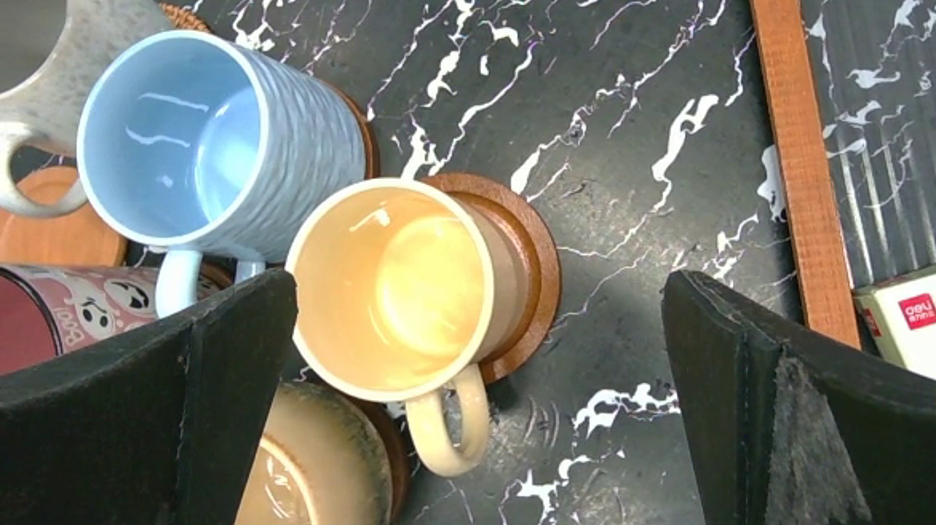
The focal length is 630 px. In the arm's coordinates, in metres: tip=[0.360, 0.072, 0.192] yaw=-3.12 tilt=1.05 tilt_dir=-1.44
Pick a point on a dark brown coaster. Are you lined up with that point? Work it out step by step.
Dark brown coaster: at (495, 200)
Going straight down, the gripper lands at: (548, 295)
Offset right in the picture ≈ -0.026 m
Offset up in the picture ≈ 0.049 m
Picture right, in the arm's axes = (cos(yaw), sin(yaw)) = (cos(-3.12), sin(-3.12)) = (-1.000, -0.022)
Picture up, in the arm's axes = (-sin(yaw), cos(yaw)) = (0.022, -1.000)
Move = offset right × picture right + offset up × picture up = -0.026 × (-1.000, -0.022) + 0.049 × (0.022, -1.000) = (0.027, -0.048) m
Goal = tip + move = (0.360, 0.072) + (0.027, -0.048) = (0.387, 0.024) m
Length of the move = √(0.027² + (-0.048)²) = 0.055 m
Lined up (within 0.02 m)? 0.055 ≥ 0.02, so no
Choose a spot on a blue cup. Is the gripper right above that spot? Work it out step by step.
Blue cup: at (214, 147)
Going straight down, the gripper lands at: (548, 295)
Offset right in the picture ≈ -0.179 m
Offset up in the picture ≈ 0.081 m
Picture right, in the arm's axes = (cos(yaw), sin(yaw)) = (cos(-3.12), sin(-3.12)) = (-1.000, -0.022)
Picture up, in the arm's axes = (-sin(yaw), cos(yaw)) = (0.022, -1.000)
Move = offset right × picture right + offset up × picture up = -0.179 × (-1.000, -0.022) + 0.081 × (0.022, -1.000) = (0.181, -0.077) m
Goal = tip + move = (0.360, 0.072) + (0.181, -0.077) = (0.541, -0.005) m
Length of the move = √(0.181² + (-0.077)²) = 0.197 m
Lined up (within 0.02 m)? 0.197 ≥ 0.02, so no
